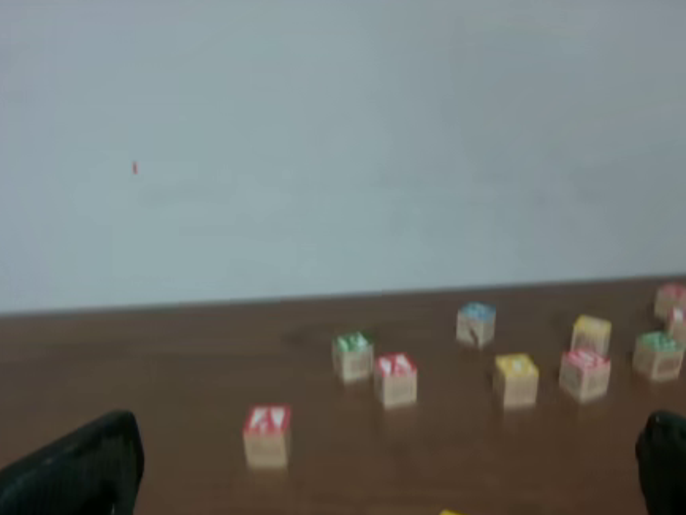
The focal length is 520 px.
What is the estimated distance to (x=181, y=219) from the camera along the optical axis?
0.615m

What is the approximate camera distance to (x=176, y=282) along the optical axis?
2.104 feet

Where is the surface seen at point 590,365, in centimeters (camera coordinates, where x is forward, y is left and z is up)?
(42.2, -21.1, -9.2)

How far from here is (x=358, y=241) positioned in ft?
2.063

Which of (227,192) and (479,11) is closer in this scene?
(479,11)

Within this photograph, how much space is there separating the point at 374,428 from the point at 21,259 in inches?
18.61

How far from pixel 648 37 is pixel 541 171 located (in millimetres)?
189

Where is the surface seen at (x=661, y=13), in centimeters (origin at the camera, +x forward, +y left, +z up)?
(54.5, -35.7, 27.4)

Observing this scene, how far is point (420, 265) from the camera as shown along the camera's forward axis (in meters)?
0.641

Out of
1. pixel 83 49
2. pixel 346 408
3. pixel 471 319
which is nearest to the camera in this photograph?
pixel 346 408

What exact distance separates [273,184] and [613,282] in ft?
1.480

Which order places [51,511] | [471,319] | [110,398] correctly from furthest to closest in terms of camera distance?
[471,319] > [110,398] > [51,511]

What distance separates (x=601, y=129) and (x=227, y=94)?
17.03 inches

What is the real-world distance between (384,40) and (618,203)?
35.1 cm

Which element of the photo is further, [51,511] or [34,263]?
[34,263]

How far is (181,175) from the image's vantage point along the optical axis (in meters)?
0.597

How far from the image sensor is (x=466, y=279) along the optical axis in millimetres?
649

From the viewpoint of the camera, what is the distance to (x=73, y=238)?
2.033 ft

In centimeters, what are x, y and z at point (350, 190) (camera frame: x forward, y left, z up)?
(60.7, -1.1, 7.8)

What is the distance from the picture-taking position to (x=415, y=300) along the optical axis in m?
0.625

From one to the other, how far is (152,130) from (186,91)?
0.058 meters

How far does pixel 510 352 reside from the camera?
1.655 ft

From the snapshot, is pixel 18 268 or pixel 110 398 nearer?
pixel 110 398
